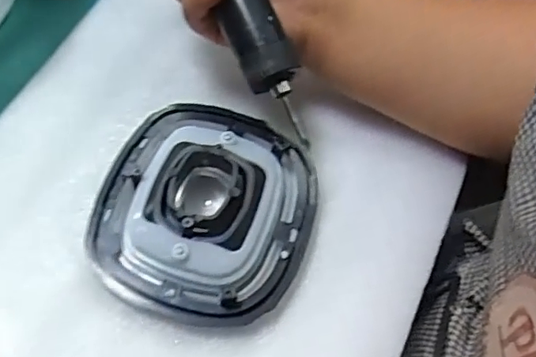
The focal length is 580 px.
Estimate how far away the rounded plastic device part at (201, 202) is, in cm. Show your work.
Endpoints: (89, 216), (316, 216)
Physical size: about 14.1 cm
Size in the image = 316 - 89 = 227 px
Depth = focal length * physical size / size in the image = 580 * 14.1 / 227 = 36.0 cm
